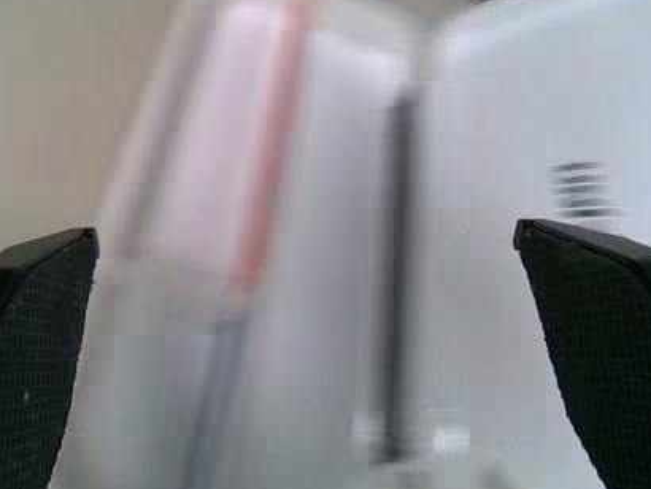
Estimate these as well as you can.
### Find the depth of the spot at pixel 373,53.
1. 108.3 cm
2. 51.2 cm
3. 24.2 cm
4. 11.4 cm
3.

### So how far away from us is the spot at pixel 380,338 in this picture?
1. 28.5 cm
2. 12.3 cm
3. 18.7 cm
3.

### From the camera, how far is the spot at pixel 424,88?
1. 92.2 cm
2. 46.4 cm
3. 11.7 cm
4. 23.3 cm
4.

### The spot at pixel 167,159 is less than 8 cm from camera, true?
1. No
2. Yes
1.

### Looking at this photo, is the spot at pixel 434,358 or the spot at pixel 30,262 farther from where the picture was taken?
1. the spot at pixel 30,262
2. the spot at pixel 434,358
2.

